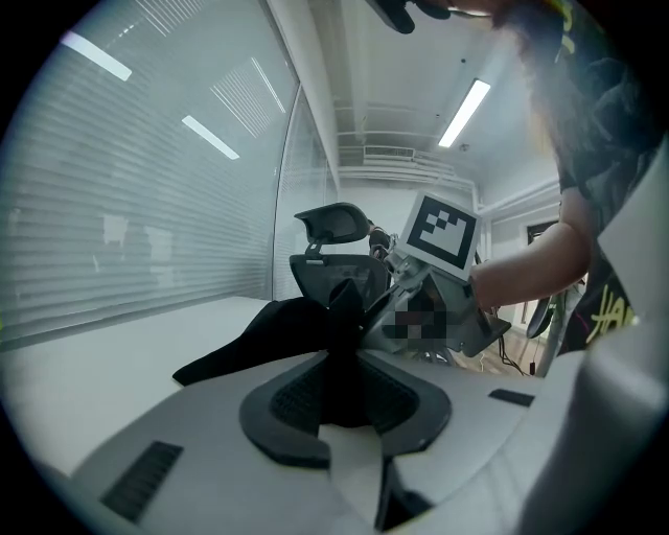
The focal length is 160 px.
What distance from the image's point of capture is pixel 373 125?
207.9 cm

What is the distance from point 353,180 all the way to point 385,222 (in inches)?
42.90

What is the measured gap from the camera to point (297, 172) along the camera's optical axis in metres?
1.042

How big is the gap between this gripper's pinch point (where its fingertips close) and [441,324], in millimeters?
89

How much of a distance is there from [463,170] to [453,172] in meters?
0.291

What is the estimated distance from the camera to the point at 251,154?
0.553 metres

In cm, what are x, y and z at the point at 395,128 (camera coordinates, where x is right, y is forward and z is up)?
(101.7, 203.7, 240.4)

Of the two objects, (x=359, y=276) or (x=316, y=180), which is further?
(x=316, y=180)

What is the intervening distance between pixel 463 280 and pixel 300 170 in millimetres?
1314

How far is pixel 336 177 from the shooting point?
251.6 cm

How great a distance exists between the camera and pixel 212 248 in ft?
1.467

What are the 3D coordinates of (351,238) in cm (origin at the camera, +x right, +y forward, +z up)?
(6.6, 62.8, 12.5)

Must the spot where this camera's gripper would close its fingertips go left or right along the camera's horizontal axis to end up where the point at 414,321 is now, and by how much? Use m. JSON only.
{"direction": "right", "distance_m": 0.063}

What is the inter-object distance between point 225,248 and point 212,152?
0.339 m

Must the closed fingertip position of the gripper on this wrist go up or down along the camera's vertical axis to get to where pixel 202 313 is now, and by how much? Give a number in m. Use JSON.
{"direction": "down", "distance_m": 0.058}

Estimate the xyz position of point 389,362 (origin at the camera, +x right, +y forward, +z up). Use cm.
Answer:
(3.2, 8.3, -5.5)

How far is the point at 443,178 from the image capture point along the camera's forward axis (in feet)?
7.833

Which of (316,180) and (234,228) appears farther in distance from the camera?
(316,180)

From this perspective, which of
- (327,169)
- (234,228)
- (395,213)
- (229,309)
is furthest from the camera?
(395,213)

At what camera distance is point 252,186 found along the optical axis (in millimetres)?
607

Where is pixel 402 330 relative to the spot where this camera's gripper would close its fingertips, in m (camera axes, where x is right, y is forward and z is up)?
(0.052, 0.019, -0.001)

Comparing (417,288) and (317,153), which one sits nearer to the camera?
(417,288)

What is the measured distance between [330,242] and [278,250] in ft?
1.193

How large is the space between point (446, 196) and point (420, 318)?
378.4cm

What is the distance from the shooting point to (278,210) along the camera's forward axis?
841mm

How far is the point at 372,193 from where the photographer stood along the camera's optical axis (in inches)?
115.63

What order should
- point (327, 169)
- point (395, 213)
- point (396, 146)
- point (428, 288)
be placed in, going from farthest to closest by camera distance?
point (395, 213) → point (396, 146) → point (327, 169) → point (428, 288)
